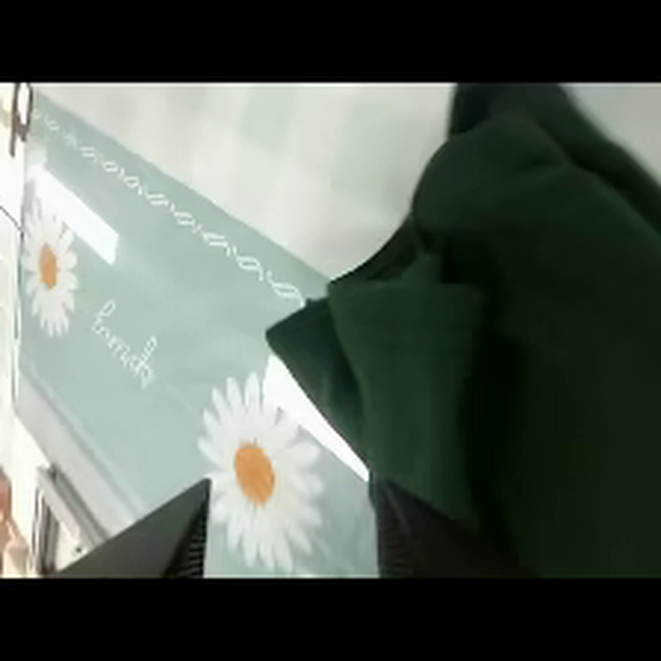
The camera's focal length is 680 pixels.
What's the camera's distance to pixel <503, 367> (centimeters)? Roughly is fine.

26cm

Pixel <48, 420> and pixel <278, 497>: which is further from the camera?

pixel <48, 420>

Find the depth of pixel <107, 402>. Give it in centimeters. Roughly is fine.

57cm

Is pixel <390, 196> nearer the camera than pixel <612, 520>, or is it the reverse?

pixel <612, 520>

